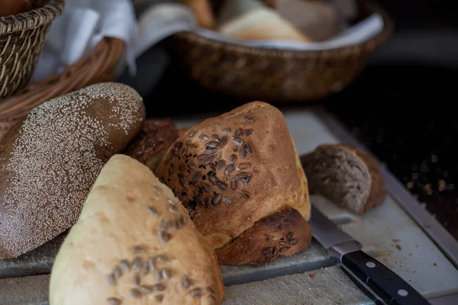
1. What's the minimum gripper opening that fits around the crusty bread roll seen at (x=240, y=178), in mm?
The crusty bread roll seen at (x=240, y=178): about 142 mm.
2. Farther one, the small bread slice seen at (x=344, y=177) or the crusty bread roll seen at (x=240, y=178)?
the small bread slice
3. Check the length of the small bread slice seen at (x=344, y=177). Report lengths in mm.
It comes to about 100 mm.
